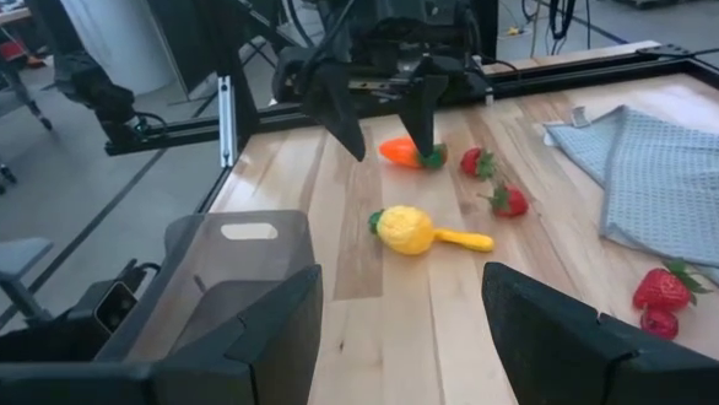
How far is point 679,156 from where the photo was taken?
44.2 cm

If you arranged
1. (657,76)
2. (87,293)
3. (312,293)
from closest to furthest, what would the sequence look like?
(312,293) → (87,293) → (657,76)

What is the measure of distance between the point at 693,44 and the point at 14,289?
405.9 centimetres

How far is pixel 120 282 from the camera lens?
365 mm

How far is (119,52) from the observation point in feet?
11.863

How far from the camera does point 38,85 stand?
3978 mm

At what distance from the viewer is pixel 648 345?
6.1 cm

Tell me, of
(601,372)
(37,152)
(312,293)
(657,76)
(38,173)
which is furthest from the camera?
(37,152)

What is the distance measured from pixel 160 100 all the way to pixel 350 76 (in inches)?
156.09

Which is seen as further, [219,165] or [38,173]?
[38,173]

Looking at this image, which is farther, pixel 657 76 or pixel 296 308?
pixel 657 76

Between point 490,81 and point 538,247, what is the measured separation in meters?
0.393

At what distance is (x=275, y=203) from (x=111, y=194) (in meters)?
2.504

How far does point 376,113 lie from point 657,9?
4470 millimetres

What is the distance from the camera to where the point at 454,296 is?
34.5cm

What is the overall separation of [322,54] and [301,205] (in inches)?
8.70

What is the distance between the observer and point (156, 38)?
3643 mm

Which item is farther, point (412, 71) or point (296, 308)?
point (412, 71)

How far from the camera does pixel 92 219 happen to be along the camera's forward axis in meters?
2.331

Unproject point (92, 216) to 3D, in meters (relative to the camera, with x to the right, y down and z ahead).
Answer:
(-1.566, 0.083, 2.346)

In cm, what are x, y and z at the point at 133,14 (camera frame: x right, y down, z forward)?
(-196.8, -163.8, 349.7)

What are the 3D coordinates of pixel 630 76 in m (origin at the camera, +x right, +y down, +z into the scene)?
(0.440, -0.205, 0.640)

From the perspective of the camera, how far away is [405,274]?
37.7 centimetres
